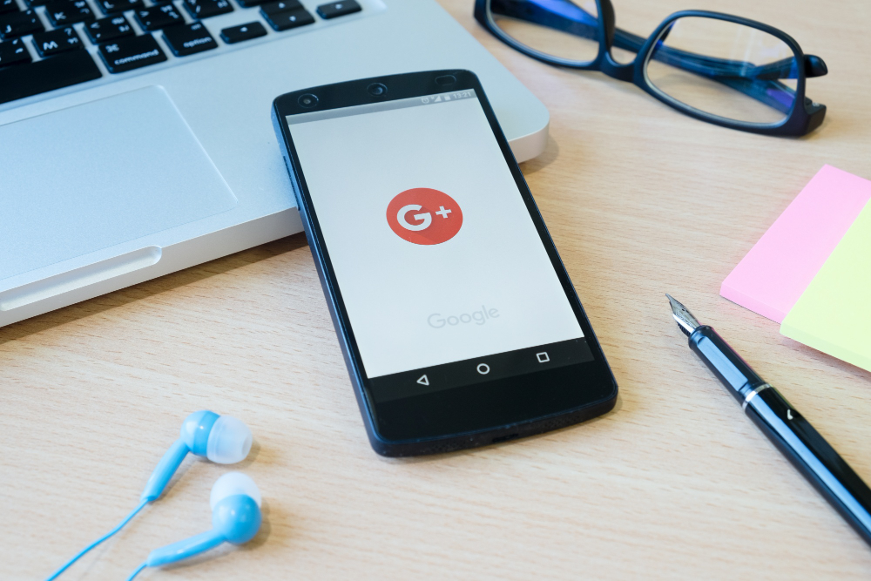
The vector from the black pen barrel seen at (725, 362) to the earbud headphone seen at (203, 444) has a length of 0.135 meters.
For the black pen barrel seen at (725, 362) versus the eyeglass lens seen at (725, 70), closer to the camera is the black pen barrel.
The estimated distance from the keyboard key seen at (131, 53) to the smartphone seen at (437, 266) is 0.139 meters.
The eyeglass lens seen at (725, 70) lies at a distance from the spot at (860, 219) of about 0.099 meters.
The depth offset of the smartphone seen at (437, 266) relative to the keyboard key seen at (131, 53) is -0.059 meters.
